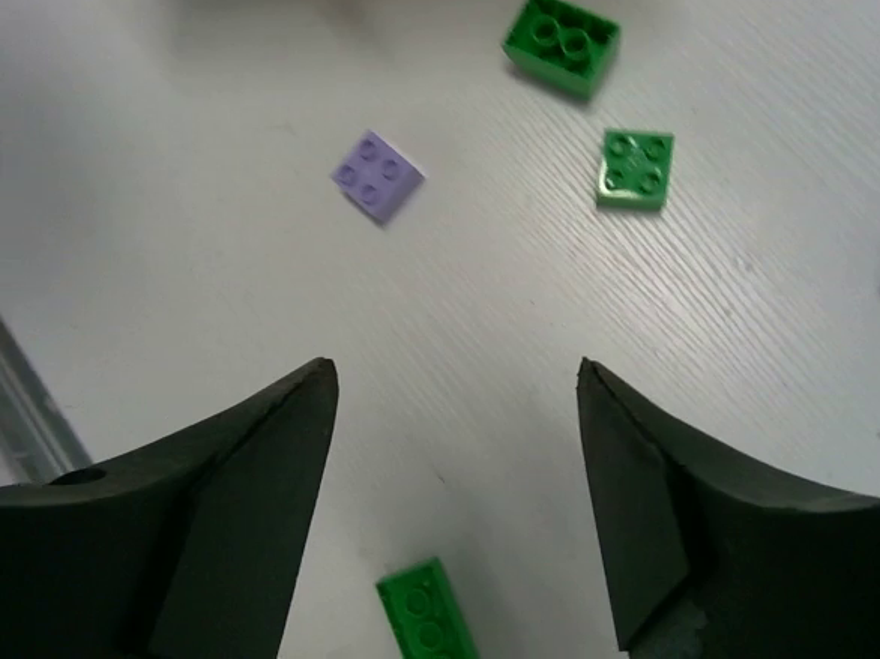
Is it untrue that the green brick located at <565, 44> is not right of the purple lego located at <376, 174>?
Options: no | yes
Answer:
yes
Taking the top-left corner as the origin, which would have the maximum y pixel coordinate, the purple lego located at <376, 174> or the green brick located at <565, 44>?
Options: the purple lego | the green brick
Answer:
the purple lego
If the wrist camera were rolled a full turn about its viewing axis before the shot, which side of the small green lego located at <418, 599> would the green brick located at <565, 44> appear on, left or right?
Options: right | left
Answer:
right
